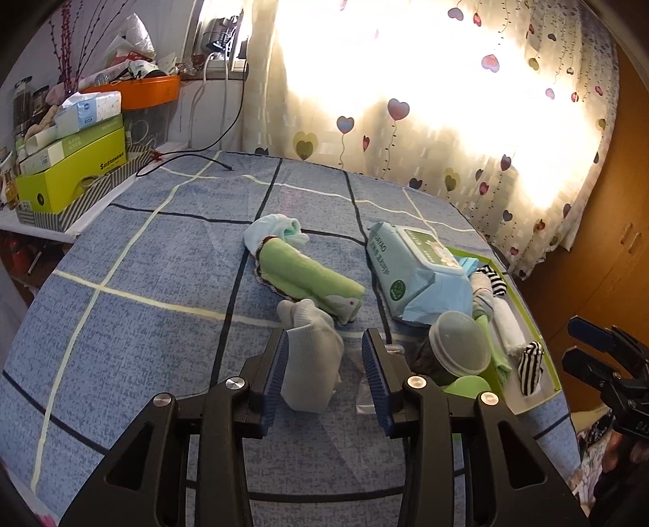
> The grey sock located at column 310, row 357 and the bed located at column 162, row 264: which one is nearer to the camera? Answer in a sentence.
Comparing how far the grey sock located at column 310, row 357 and the bed located at column 162, row 264 are from the camera, the nearer is the grey sock.
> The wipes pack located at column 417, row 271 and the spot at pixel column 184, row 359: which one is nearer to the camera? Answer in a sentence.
Comparing how far the wipes pack located at column 417, row 271 and the spot at pixel column 184, row 359 are from the camera, the nearer is the spot at pixel column 184, row 359.
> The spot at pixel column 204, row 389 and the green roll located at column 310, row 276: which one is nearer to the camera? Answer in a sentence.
Comparing how far the spot at pixel column 204, row 389 and the green roll located at column 310, row 276 are from the camera, the nearer is the spot at pixel column 204, row 389.
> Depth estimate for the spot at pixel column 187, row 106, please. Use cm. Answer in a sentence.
The spot at pixel column 187, row 106 is at a depth of 52.8 cm.
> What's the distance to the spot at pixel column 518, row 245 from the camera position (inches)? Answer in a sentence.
Measured from the camera, the spot at pixel column 518, row 245 is 31.9 in away.
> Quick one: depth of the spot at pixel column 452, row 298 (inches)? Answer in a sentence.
From where the picture was taken, the spot at pixel column 452, row 298 is about 9.6 in away.
